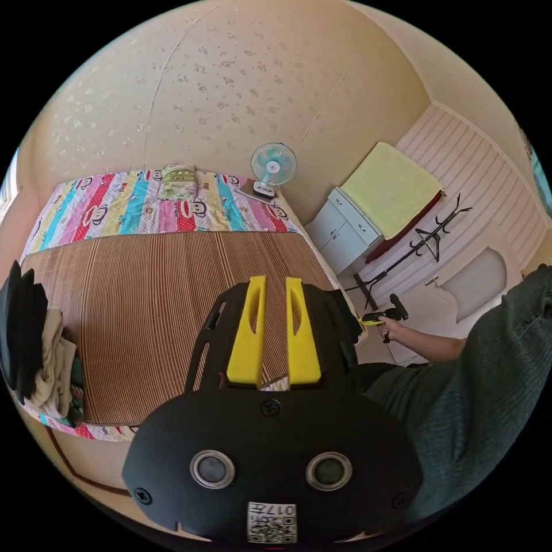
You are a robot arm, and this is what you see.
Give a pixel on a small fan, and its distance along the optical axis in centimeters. [273, 164], 98 centimeters
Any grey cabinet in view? Yep.
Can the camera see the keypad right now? Nope.
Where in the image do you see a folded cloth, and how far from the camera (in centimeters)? [178, 181], 82 centimeters
